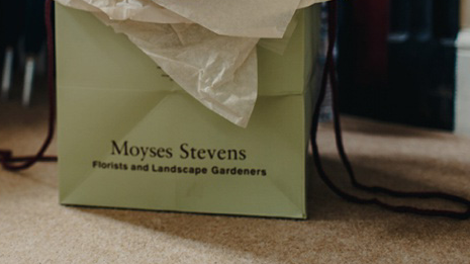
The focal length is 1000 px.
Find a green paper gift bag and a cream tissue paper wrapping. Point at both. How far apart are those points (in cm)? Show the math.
Green paper gift bag: at (178, 130), depth ≈ 91.6 cm
Cream tissue paper wrapping: at (216, 14), depth ≈ 85.6 cm
Gap in the image plane ≈ 11.2 cm
Depth gap = 91.6 − 85.6 = 6.0 cm
Total distance = √(gap in the image plane² + depth gap²) = √(11.2² + 6.0²) = 12.7 cm
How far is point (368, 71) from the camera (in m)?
1.283
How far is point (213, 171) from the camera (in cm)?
91.7
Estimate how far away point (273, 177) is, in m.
0.905
